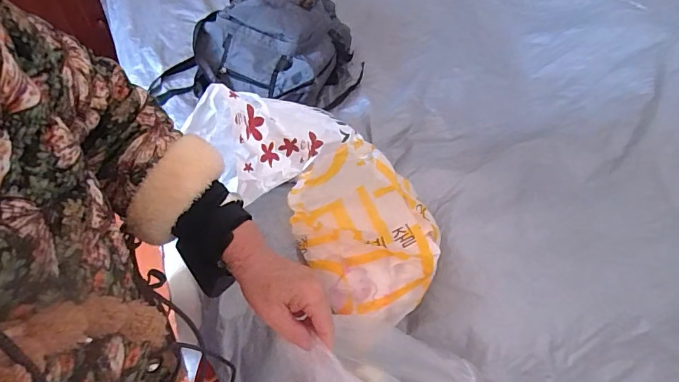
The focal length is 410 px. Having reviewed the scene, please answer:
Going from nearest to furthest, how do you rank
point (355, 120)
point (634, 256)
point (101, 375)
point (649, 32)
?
point (101, 375), point (634, 256), point (355, 120), point (649, 32)

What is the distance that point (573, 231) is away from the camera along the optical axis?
705 mm

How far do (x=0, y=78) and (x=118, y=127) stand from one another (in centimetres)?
14.9

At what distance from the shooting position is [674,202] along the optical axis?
813mm

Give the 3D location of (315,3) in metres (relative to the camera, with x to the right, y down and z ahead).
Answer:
(-0.057, -0.435, 0.944)

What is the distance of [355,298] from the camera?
573 millimetres

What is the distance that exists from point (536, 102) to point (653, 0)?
17.56 inches

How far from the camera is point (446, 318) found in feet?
2.14

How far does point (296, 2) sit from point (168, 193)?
682 millimetres

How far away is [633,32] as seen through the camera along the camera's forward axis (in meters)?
1.02

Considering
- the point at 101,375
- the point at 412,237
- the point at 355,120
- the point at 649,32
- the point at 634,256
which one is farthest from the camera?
the point at 649,32

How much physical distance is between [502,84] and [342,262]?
0.75 metres

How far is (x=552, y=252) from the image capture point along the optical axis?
26.33 inches

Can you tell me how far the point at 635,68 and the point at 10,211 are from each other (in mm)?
1201

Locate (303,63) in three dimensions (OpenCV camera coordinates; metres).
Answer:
(-0.076, -0.268, 0.860)

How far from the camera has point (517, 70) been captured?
43.37 inches

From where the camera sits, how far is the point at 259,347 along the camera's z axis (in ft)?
1.99

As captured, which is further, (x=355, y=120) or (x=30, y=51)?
(x=355, y=120)

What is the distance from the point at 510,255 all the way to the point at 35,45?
664 mm

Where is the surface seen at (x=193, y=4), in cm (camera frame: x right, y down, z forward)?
(-41.0, -52.4, 114.1)

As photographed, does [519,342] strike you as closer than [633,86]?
Yes

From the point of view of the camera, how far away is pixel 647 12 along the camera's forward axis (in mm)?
1041

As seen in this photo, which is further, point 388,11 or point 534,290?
point 388,11
